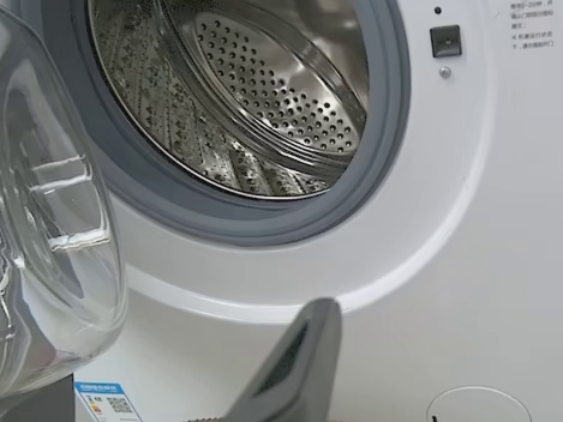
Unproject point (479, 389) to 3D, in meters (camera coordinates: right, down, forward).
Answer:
(0.196, 0.180, 0.565)

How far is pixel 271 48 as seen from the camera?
895 millimetres

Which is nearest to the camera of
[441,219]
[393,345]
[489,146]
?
[489,146]

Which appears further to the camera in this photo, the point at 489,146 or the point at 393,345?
the point at 393,345

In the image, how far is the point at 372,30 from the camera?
0.463 m

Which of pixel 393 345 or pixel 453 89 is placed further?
pixel 393 345

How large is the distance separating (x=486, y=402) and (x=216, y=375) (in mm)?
302

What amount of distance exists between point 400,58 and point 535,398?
0.356m

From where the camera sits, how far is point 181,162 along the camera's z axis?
68.9cm

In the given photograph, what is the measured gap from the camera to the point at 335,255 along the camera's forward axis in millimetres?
572

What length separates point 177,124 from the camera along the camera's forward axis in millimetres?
740

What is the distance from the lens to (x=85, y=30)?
626 mm

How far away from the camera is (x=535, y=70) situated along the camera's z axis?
40.6 centimetres

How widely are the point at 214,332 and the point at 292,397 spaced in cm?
58.1

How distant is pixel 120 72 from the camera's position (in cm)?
68.7

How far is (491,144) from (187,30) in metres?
0.579

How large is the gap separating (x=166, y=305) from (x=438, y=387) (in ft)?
0.966

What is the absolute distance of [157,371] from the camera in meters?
0.719

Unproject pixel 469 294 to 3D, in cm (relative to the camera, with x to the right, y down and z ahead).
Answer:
(16.7, 7.3, 51.4)

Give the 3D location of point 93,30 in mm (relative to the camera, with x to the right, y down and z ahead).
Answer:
(-165, -163, 627)

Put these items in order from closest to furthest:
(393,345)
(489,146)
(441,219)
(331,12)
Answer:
(489,146), (441,219), (393,345), (331,12)

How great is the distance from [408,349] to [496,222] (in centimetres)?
17.2

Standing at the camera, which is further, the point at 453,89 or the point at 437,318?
the point at 437,318
